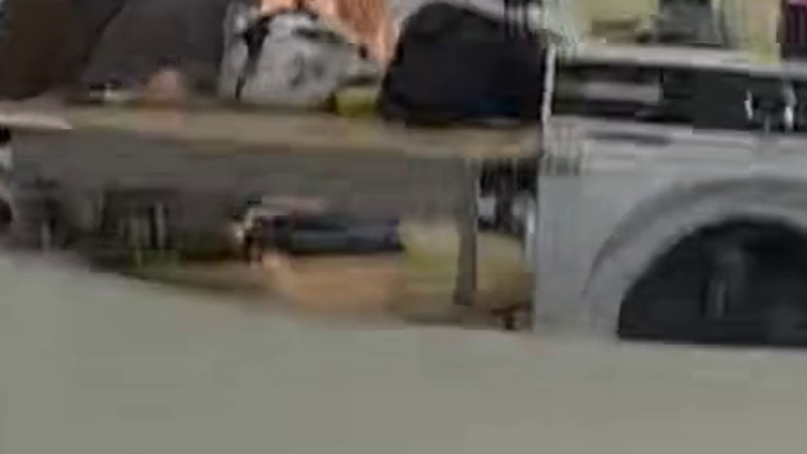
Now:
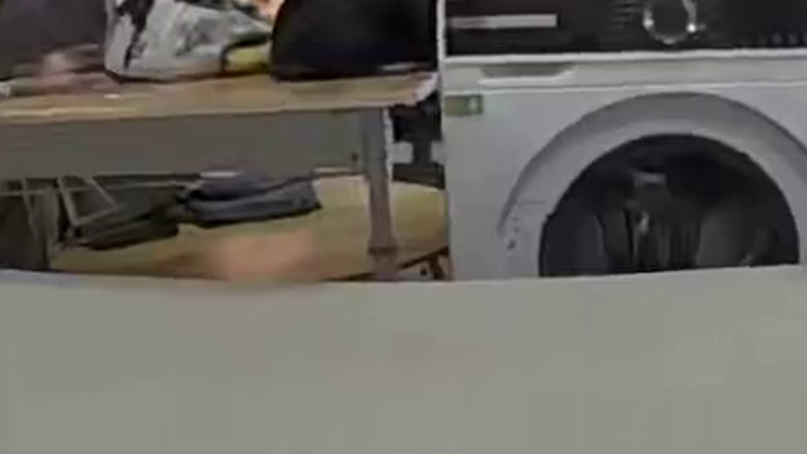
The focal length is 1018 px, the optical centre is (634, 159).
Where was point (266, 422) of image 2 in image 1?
[361, 443]
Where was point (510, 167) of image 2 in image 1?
[598, 232]
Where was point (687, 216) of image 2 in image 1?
[766, 297]
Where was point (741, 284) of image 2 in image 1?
[805, 358]
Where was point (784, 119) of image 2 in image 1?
out of view
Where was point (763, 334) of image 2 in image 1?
out of view
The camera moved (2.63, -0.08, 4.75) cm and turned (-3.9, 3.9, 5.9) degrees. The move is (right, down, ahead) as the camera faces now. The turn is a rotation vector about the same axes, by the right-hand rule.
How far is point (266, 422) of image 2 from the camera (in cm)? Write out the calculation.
Match in image 1: (361, 443)
Lens distortion: too large to triangulate
Estimated depth ≈ 66.2 cm
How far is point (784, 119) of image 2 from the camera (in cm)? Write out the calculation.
Match in image 1: out of view, so can't triangulate
Estimated depth ≈ 129.9 cm
